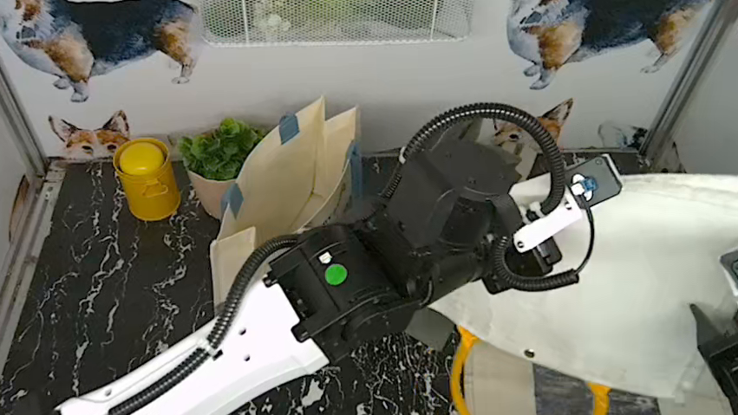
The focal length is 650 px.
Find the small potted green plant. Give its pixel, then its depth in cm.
(213, 160), 104.5 cm
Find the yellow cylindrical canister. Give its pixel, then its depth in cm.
(149, 189), 108.4 cm
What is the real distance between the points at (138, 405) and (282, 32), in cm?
63.2
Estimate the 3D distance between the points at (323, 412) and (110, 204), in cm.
55.4
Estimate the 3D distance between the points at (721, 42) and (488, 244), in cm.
82.9
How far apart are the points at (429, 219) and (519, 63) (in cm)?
80.8
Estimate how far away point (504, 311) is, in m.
0.706
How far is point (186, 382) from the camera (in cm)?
42.0
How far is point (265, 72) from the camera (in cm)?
113.6
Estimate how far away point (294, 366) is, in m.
0.432
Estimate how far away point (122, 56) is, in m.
1.101
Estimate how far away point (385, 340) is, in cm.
99.6
